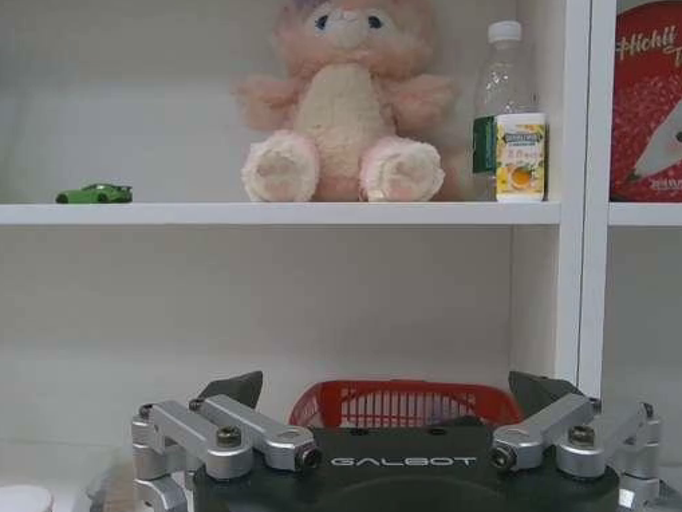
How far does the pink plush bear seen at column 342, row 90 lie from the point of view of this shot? around 56.1 centimetres
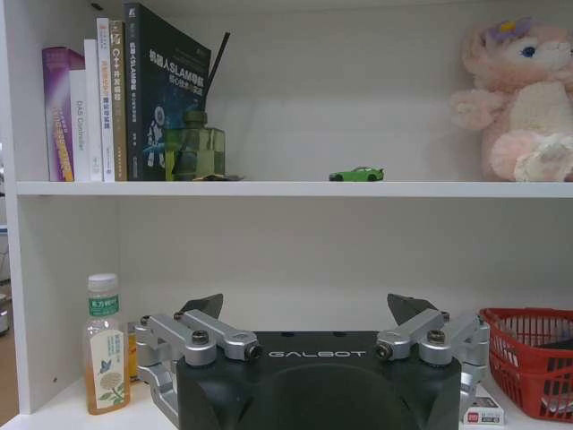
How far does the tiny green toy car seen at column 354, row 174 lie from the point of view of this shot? around 52.8 centimetres
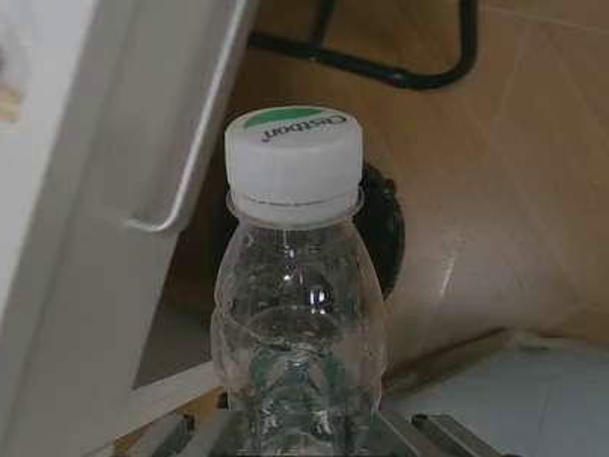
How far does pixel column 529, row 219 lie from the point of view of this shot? around 97.6 centimetres
